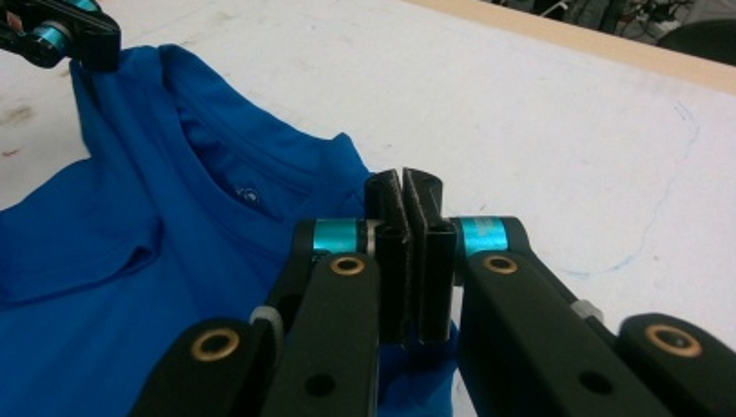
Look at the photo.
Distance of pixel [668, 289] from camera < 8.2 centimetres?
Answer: No.
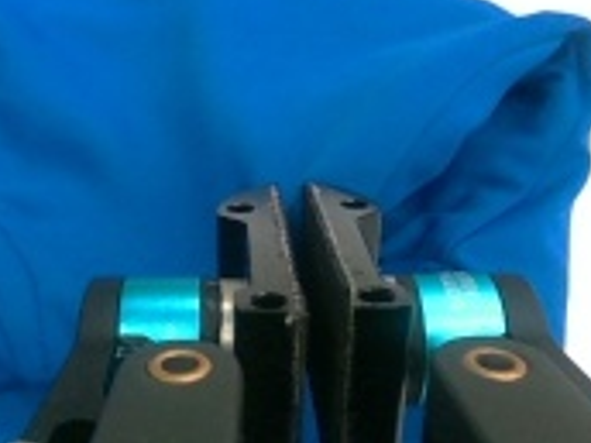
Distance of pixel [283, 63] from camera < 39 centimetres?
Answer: Yes.
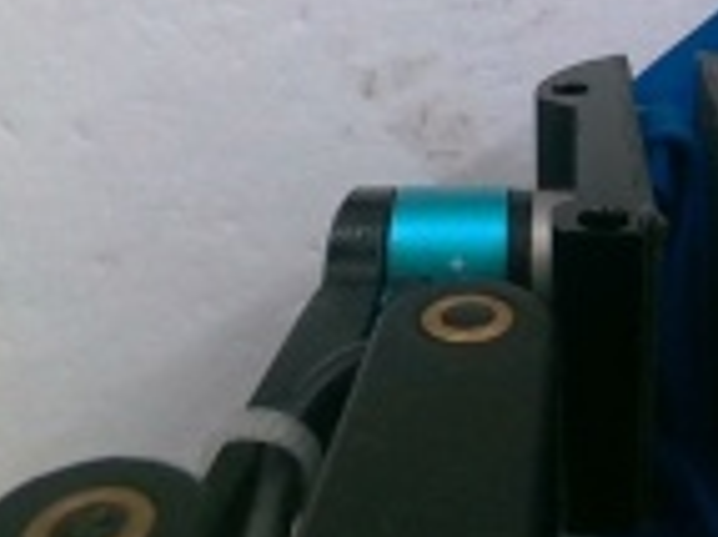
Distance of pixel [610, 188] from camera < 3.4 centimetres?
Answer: No.
